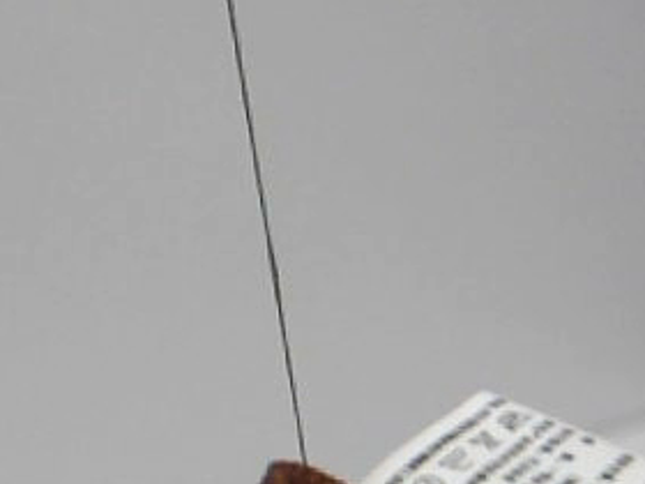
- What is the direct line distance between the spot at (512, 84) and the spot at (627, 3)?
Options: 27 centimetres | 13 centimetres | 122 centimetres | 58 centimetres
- 13 centimetres
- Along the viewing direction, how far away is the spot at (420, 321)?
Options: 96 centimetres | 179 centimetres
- 96 centimetres
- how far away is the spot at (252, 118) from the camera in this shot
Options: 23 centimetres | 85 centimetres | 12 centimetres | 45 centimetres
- 85 centimetres
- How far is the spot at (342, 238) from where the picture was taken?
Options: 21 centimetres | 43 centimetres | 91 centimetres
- 91 centimetres
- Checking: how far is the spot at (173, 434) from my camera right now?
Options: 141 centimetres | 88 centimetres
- 88 centimetres
